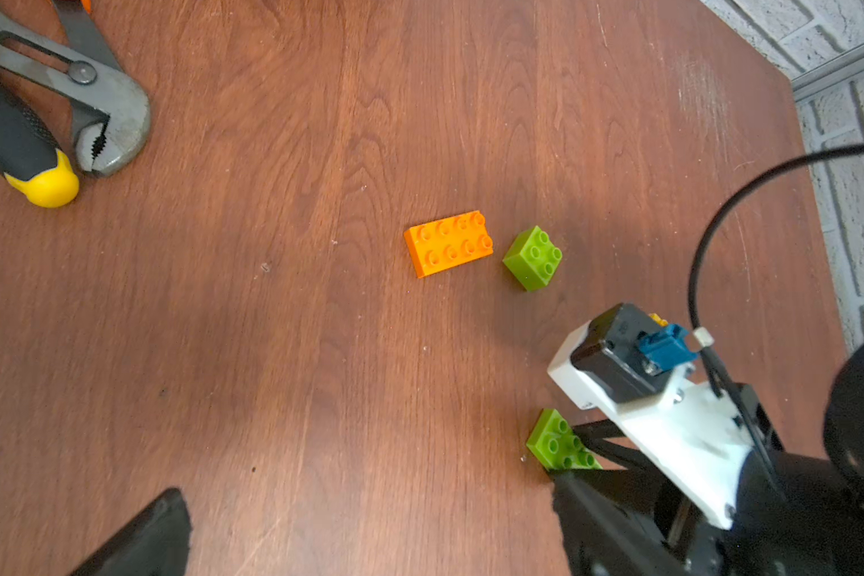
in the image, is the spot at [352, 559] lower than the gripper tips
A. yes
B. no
A. yes
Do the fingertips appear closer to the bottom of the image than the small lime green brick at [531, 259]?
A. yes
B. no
A. yes
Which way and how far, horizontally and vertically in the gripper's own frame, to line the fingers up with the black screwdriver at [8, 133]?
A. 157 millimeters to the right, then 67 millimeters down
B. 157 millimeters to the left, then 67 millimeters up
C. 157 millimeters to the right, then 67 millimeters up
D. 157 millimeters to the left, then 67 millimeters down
B. 157 millimeters to the left, then 67 millimeters up
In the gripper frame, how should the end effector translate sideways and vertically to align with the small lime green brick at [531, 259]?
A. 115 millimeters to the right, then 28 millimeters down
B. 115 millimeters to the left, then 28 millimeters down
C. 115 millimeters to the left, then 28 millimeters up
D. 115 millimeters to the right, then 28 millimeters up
A. 115 millimeters to the right, then 28 millimeters down
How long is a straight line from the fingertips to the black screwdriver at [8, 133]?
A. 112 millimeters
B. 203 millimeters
B. 203 millimeters
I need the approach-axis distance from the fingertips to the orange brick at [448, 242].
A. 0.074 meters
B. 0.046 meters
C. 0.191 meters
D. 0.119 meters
C. 0.191 meters
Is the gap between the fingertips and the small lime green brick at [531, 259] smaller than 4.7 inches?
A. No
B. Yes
A. No
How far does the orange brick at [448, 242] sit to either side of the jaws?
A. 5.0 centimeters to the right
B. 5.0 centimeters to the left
A. 5.0 centimeters to the right
